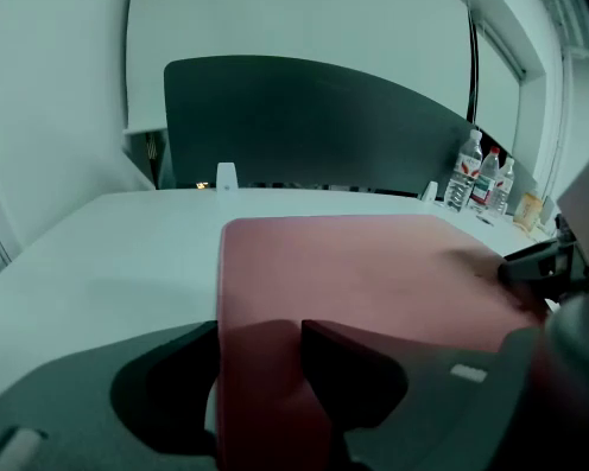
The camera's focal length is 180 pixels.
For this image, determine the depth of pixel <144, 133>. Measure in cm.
approx. 48.1 centimetres
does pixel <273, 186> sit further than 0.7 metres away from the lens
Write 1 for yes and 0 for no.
0
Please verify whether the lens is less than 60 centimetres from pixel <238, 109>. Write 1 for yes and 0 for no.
1
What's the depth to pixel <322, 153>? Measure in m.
approx. 0.344 metres
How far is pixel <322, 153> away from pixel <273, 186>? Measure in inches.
approx. 4.8 inches
